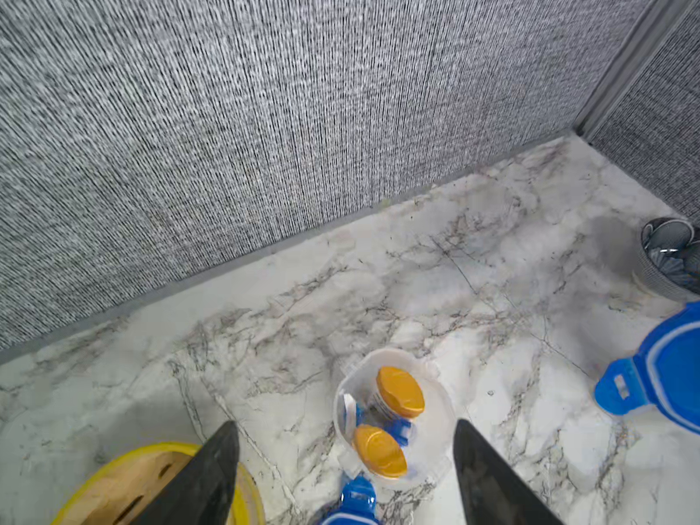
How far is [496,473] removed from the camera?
0.072m

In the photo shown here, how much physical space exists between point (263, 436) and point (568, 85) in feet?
2.247

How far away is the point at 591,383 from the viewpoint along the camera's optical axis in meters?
0.347

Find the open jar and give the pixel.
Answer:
(439,400)

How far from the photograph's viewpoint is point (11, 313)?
1.084 ft

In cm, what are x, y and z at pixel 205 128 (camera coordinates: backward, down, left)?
(-31.0, -13.4, 15.5)

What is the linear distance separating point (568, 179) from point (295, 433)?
57.2 cm

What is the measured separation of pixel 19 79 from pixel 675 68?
833mm

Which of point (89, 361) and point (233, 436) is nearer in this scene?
point (233, 436)

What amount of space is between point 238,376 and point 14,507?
0.726 feet

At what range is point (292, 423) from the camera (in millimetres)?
307

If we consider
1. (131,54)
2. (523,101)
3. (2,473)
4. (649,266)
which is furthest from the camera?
(523,101)

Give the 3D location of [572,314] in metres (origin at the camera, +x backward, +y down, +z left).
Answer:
(-0.389, 0.063, -0.284)

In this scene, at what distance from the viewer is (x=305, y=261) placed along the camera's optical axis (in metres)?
0.412

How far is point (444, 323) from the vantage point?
0.373 m

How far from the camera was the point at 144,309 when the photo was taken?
36.5 cm

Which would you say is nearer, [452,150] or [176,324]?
[176,324]

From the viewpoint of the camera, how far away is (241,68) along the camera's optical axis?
0.941ft
